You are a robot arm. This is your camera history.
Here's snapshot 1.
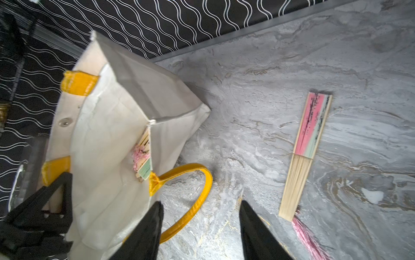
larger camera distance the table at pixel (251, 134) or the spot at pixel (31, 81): The spot at pixel (31, 81)
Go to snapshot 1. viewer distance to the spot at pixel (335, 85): 25.1 cm
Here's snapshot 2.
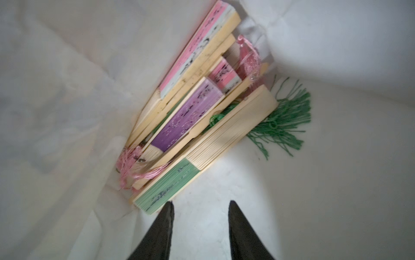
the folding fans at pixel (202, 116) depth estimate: 15.8 cm
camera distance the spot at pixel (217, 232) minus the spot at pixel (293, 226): 4.0 cm
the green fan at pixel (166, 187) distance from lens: 20.8 cm
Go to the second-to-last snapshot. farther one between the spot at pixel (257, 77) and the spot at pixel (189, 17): The spot at pixel (189, 17)
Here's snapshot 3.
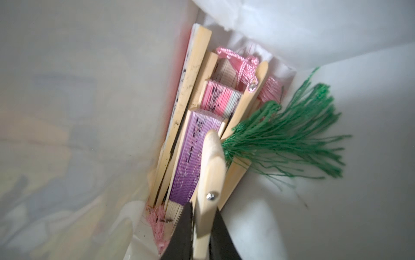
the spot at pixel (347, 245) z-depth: 7.2 cm
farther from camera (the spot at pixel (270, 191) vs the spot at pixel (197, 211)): The spot at pixel (270, 191)
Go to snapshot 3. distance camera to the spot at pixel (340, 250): 7.4 cm
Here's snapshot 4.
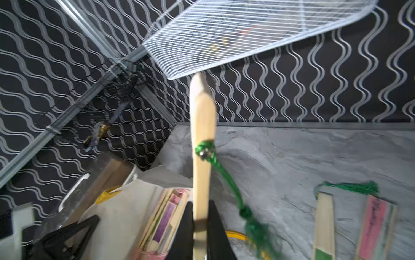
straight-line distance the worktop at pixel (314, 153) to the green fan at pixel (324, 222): 15.7 cm
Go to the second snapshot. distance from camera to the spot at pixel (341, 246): 12.3 cm
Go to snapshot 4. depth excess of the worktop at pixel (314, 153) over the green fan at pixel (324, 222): 8.9 cm
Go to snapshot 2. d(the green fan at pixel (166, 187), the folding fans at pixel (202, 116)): 11.5 cm
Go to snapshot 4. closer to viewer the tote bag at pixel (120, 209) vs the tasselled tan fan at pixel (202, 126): The tasselled tan fan
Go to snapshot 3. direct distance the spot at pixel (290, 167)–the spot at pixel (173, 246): 8.8 cm
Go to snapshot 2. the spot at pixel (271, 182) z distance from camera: 15.6 cm
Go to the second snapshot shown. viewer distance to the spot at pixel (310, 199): 13.7 cm
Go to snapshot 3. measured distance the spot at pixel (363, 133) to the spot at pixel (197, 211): 8.9 cm
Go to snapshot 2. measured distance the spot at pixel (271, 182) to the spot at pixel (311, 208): 3.8 cm
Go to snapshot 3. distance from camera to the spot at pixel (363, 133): 7.0 cm
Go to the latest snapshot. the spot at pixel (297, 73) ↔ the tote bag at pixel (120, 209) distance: 55.7 cm
